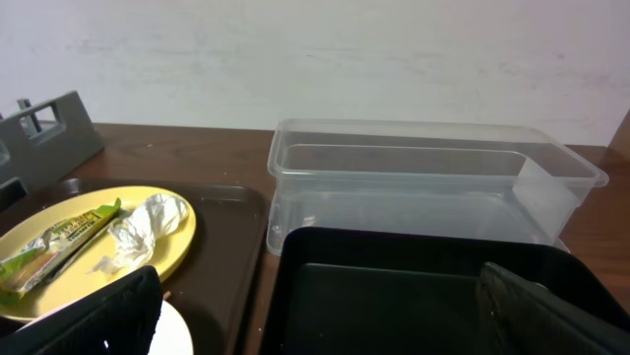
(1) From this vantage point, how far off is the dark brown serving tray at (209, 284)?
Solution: 29.7 cm.
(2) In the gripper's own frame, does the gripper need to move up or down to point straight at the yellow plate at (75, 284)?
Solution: Down.
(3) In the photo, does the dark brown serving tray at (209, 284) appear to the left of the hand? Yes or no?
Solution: Yes.
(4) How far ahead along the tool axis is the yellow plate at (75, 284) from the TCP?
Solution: 14.8 cm.
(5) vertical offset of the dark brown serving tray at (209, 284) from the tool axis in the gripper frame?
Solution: Down 14.4 cm.
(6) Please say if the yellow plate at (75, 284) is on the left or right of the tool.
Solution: Left.
